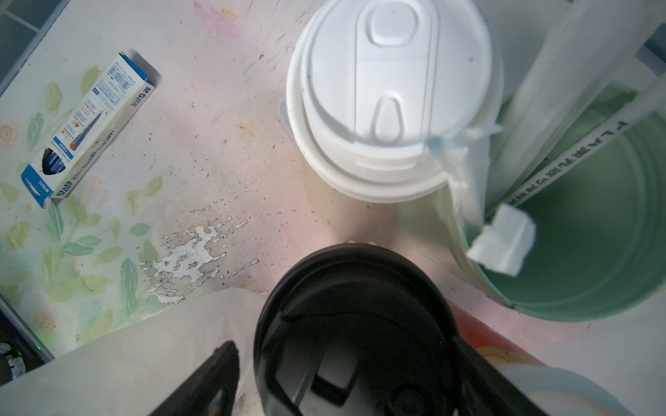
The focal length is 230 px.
1. Distance of pixel (309,247) from camera < 100 millimeters? Yes or no?
No
2. What's nearer the camera in this picture, the black-lidded cup at (353,317) or pixel (120,243)?
black-lidded cup at (353,317)
3. Let me know the depth of pixel (606,369). Use mm.
249
4. From this vantage point, how far off is pixel (197,185), in mm?
287
5. which is nearer, pixel (418,17) or pixel (290,221)
pixel (418,17)
6. Distance, the black-lidded cup at (353,317) to pixel (316,141), in mm?
64
7. At what distance from the camera does pixel (316,141) appear, in mm?
97
